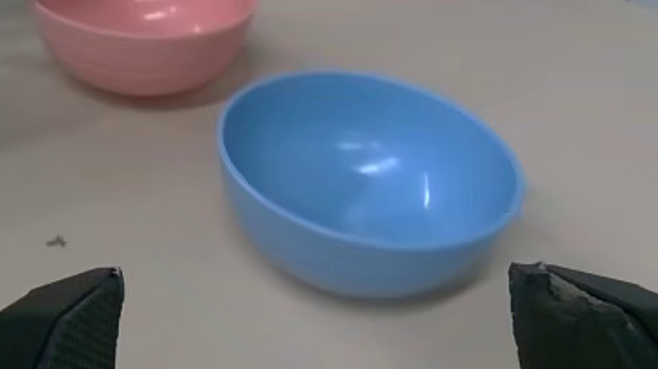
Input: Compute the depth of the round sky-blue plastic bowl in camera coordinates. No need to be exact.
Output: 340mm
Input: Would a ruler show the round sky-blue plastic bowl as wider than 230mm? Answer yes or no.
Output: No
